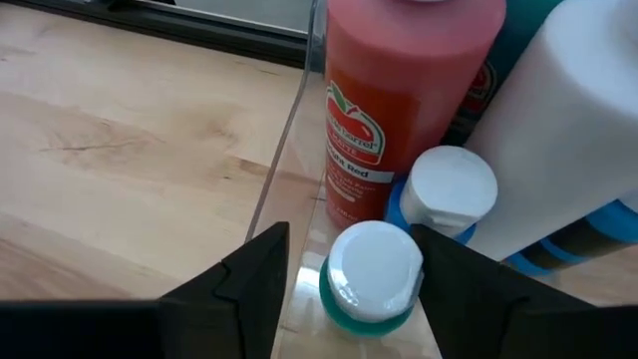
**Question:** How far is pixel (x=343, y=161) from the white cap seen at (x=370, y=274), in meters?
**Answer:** ~0.056 m

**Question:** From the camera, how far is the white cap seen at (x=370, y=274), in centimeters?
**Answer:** ~8.8 cm

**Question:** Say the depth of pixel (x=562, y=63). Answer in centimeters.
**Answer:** ~7.6 cm

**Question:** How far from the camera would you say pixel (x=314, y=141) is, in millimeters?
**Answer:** ~234 mm

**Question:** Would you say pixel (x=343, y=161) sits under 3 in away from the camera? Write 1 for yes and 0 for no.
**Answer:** 0

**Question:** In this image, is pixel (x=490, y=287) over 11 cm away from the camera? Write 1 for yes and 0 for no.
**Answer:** 0

